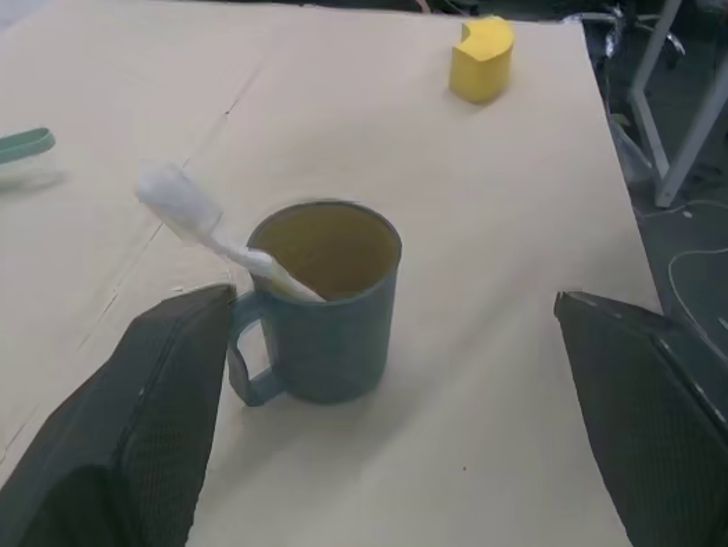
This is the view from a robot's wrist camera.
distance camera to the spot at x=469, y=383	0.323 meters.
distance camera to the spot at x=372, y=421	0.305 meters.
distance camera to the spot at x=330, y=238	0.298 meters.
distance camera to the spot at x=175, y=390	0.070 meters.
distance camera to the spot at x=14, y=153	0.470 meters.
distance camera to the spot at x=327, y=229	0.295 meters.
